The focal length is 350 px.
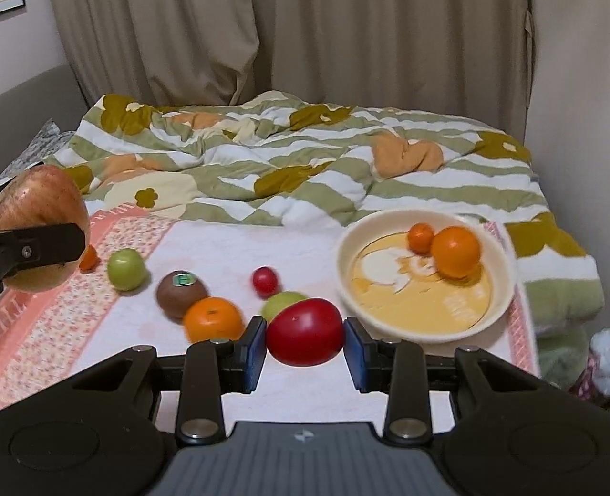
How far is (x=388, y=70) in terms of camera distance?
50.89 inches

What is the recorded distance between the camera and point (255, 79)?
1.423 meters

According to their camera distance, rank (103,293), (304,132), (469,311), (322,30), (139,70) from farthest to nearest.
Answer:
(139,70)
(322,30)
(304,132)
(103,293)
(469,311)

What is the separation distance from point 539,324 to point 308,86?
1.305m

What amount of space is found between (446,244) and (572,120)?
2.840ft

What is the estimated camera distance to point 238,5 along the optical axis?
1.112m

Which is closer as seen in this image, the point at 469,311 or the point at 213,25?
the point at 469,311

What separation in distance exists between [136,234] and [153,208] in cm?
41.4

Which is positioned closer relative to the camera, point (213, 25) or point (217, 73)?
point (213, 25)

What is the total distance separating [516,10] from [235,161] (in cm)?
117.1

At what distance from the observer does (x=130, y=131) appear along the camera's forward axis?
109.4cm

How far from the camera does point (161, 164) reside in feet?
3.356

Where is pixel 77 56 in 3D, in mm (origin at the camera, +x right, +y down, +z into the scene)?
(-1131, -946, 1316)

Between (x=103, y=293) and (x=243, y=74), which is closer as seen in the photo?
(x=103, y=293)

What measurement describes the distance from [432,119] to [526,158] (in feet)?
1.258

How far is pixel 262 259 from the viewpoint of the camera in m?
0.433

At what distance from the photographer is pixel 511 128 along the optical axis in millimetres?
1224

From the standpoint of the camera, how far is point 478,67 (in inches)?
47.03

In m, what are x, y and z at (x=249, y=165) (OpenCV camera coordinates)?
(-0.153, -0.227, 0.967)

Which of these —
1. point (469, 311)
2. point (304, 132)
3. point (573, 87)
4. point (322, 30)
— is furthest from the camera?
point (322, 30)

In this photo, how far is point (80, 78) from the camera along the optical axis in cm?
139.6

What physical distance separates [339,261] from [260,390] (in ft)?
0.508

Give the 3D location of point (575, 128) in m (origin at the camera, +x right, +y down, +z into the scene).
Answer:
(0.795, -0.346, 0.781)
